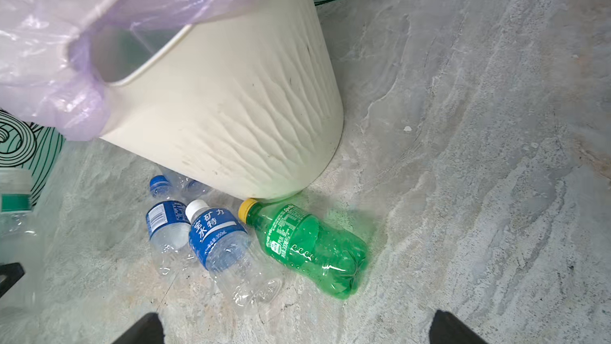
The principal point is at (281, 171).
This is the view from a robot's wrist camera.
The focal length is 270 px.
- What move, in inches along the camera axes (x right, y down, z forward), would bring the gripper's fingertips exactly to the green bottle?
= (1.2, 0.9, 6.7)
